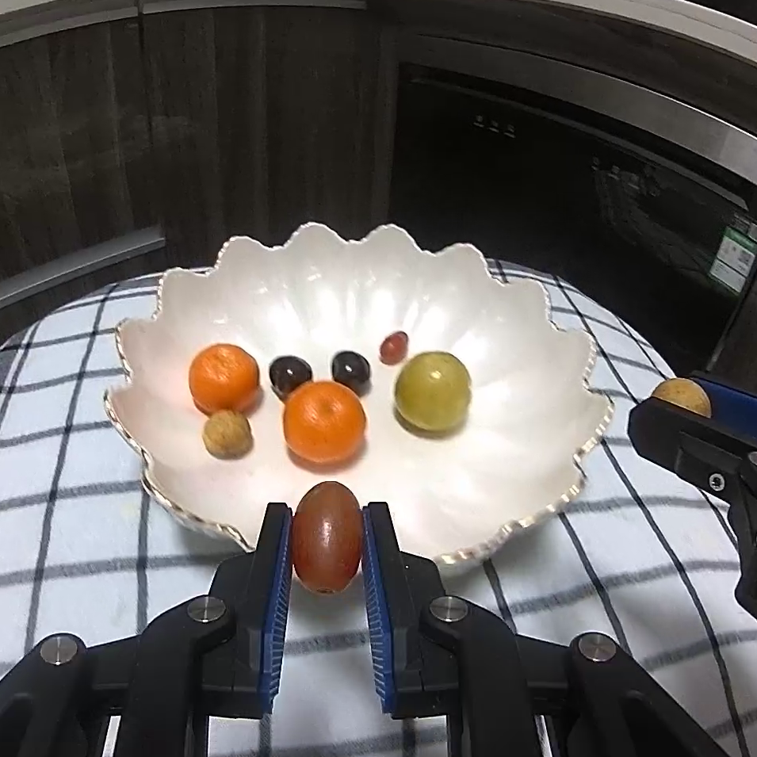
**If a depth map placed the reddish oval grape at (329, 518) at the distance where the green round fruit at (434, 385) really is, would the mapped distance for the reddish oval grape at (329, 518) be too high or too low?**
too high

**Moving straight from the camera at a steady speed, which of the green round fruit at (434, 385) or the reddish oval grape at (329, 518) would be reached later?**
the green round fruit

